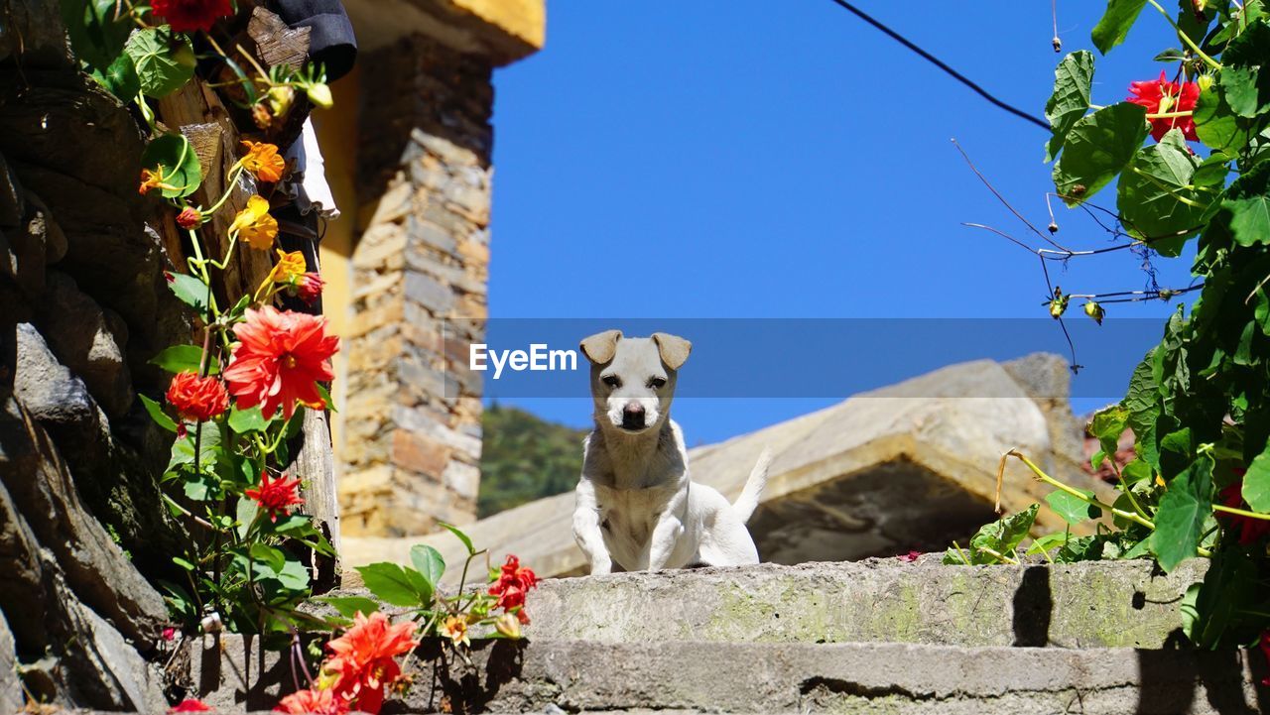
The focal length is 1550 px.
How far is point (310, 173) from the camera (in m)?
4.148
